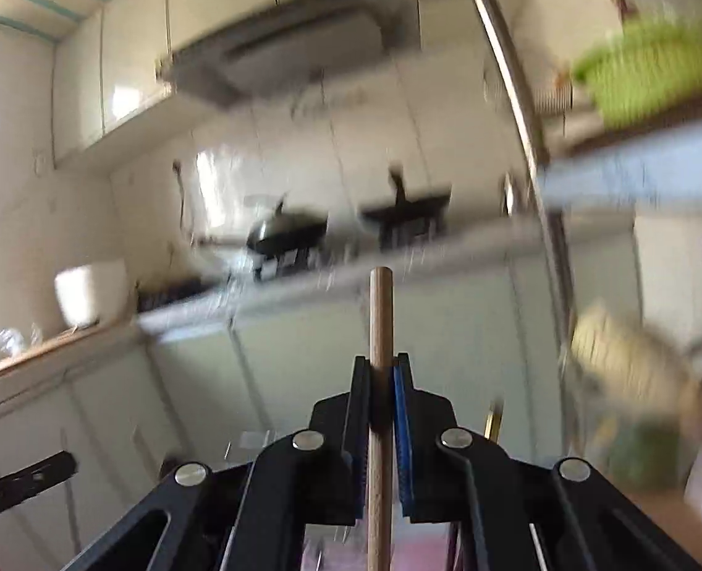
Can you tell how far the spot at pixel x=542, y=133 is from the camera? The depth is 41.8 centimeters.
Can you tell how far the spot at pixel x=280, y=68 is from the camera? The depth is 128.4 centimeters.
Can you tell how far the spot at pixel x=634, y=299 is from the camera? The depth is 84.6 centimeters.
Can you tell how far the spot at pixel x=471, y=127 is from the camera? The depth is 136.7 centimeters.
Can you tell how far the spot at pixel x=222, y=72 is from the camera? The depth is 119.1 centimeters.
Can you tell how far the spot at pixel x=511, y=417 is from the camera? The depth is 98.3 centimeters.
